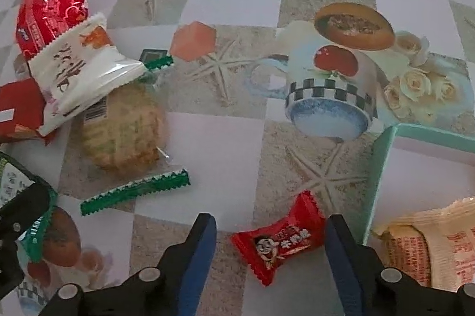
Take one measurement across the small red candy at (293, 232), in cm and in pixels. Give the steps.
Actual span ≈ 4.3 cm
Endpoints: (246, 263), (322, 213)
Span in pixels = √((322 − 246)² + (263 − 213)²) = 91 px
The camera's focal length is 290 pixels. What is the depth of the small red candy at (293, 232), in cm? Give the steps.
Distance from the camera = focal length × actual span ÷ span in pixels = 290 × 4.3 ÷ 91 = 13.7 cm
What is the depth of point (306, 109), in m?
0.155
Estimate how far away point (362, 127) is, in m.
0.152
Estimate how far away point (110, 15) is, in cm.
18.3
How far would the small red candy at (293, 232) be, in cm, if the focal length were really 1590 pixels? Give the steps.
Distance from the camera = focal length × actual span ÷ span in pixels = 1590 × 4.3 ÷ 91 = 75.1 cm
